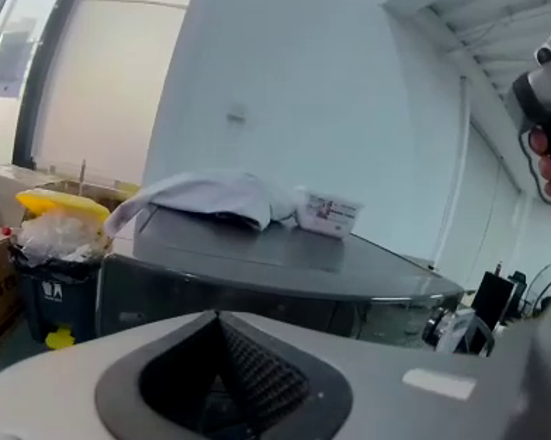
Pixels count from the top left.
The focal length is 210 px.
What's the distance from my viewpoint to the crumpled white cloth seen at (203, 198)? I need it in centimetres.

31.8

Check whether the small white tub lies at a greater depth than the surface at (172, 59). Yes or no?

No.

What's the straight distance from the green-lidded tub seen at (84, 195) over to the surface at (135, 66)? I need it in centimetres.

Not found.

